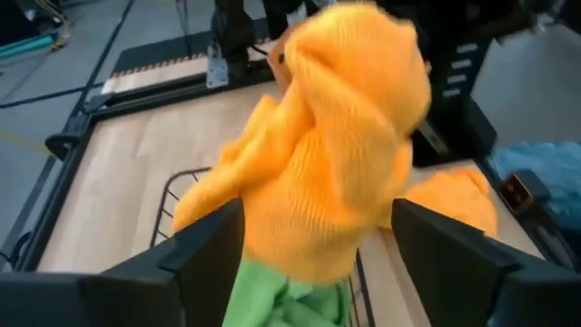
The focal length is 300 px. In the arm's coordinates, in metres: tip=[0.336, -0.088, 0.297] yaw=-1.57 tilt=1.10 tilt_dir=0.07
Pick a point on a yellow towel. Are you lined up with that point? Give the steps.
Yellow towel: pixel (315, 164)
Going straight down, the gripper lands: below the picture
Error right in the picture ~ 0.000 m
Error up in the picture ~ 0.025 m
Picture right, in the arm's axes = (cos(yaw), sin(yaw)) = (cos(-1.57), sin(-1.57)) = (0.001, -1.000)
Picture up, in the arm's axes = (-sin(yaw), cos(yaw)) = (1.000, 0.001)
Move = error right * picture right + error up * picture up = 0.000 * (0.001, -1.000) + 0.025 * (1.000, 0.001) = (0.025, 0.000) m
New position = tip + move = (0.336, -0.088) + (0.025, 0.000) = (0.361, -0.088) m
Distance to move = sqrt(0.025**2 + 0.000**2) = 0.025 m
Lined up (within 0.02 m)? 0.025 >= 0.02, so no
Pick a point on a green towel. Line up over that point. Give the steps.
Green towel: pixel (273, 302)
Going straight down, the gripper lands: below the picture
Error right in the picture ~ -0.062 m
Error up in the picture ~ 0.042 m
Picture right, in the arm's axes = (cos(yaw), sin(yaw)) = (cos(-1.57), sin(-1.57)) = (0.001, -1.000)
Picture up, in the arm's axes = (-sin(yaw), cos(yaw)) = (1.000, 0.001)
Move = error right * picture right + error up * picture up = -0.062 * (0.001, -1.000) + 0.042 * (1.000, 0.001) = (0.042, 0.062) m
New position = tip + move = (0.336, -0.088) + (0.042, 0.062) = (0.378, -0.026) m
Distance to move = sqrt(0.042**2 + 0.062**2) = 0.075 m
Lined up already (within 0.02 m)? 0.075 >= 0.02, so no
